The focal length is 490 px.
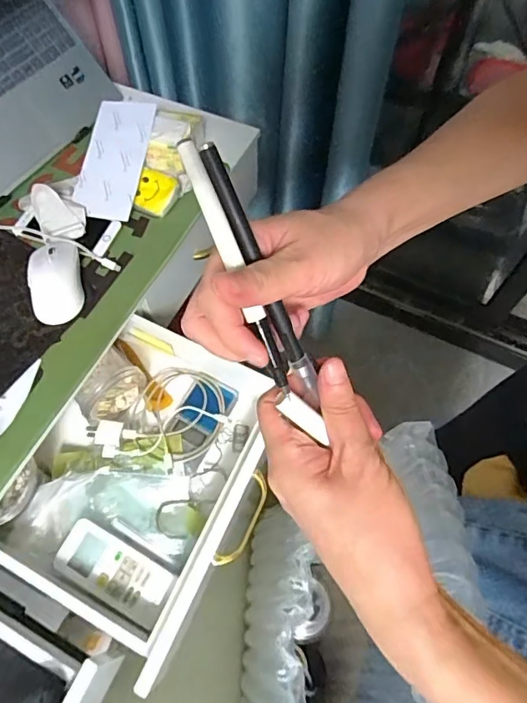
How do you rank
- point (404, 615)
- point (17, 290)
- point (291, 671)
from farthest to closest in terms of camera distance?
1. point (17, 290)
2. point (291, 671)
3. point (404, 615)

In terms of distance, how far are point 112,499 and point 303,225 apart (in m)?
0.464

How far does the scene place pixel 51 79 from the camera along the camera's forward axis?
694mm

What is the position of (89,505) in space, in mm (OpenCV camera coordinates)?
(-199, 169, 596)

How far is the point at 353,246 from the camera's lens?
9.82 inches

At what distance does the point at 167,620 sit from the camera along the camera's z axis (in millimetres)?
505

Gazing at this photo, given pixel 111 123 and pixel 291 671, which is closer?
pixel 291 671

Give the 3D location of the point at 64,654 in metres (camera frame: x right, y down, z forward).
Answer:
(-0.189, 0.279, 0.515)

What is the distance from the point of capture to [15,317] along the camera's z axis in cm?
59.9

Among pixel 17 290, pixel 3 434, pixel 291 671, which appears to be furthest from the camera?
pixel 17 290

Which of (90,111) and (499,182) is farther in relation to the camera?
(90,111)

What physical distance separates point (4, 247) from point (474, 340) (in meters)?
1.195

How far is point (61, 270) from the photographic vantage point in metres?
0.601

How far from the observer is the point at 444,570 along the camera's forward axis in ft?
1.242

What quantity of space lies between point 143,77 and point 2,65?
1.019ft

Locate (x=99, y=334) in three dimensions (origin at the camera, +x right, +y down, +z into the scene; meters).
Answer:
(-0.203, -0.026, 0.610)

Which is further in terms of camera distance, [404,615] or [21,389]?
[21,389]

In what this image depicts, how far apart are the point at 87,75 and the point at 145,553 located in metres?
0.692

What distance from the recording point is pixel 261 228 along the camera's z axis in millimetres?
243

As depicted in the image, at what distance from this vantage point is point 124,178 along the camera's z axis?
0.650 m

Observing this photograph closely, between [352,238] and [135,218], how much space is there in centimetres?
48.9

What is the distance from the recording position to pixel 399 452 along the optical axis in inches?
16.97

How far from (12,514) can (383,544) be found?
465 mm
